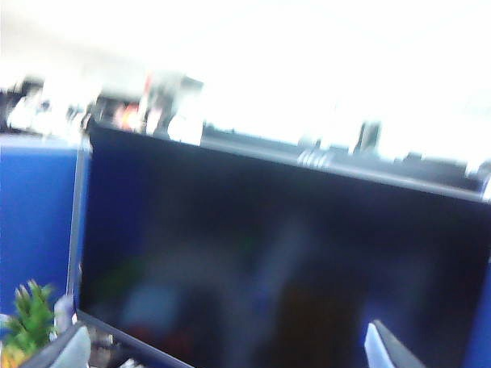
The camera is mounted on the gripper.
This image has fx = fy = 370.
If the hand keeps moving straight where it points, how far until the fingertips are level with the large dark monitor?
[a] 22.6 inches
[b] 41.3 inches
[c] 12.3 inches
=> [c]
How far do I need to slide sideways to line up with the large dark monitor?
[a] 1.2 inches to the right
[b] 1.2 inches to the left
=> [a]
